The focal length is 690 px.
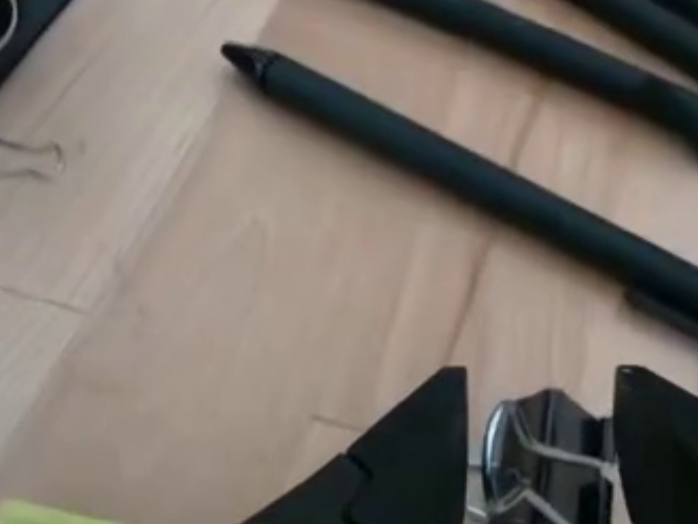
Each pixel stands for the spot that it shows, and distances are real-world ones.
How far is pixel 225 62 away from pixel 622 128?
0.09m

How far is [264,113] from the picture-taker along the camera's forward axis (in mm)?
158

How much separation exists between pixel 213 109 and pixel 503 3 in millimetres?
78

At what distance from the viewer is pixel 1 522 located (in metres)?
0.12

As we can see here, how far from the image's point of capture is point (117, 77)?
0.533 feet

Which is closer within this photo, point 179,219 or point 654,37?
point 179,219

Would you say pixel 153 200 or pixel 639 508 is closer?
pixel 639 508

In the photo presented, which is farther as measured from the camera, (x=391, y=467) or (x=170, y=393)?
(x=170, y=393)

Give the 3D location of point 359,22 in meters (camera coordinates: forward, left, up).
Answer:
(0.171, -0.003, 0.058)

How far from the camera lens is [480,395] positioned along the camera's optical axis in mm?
128

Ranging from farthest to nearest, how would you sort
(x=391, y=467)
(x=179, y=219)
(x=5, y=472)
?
(x=179, y=219) > (x=5, y=472) > (x=391, y=467)

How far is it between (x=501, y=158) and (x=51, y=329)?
9.6 cm

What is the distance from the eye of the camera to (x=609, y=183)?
0.15 m

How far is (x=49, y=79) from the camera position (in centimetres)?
16.2

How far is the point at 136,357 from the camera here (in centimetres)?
13.3

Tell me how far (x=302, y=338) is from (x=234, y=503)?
3.1 centimetres

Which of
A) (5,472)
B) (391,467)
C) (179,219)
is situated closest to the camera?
(391,467)

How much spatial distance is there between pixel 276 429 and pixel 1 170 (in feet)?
0.26

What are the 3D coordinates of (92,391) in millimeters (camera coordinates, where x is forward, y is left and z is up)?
(130, 44, -23)

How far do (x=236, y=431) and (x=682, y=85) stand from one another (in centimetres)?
13.3

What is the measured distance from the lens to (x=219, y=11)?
0.17 meters

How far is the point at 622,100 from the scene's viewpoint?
158 millimetres

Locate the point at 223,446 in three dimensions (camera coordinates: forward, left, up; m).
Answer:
(0.125, 0.021, -0.032)
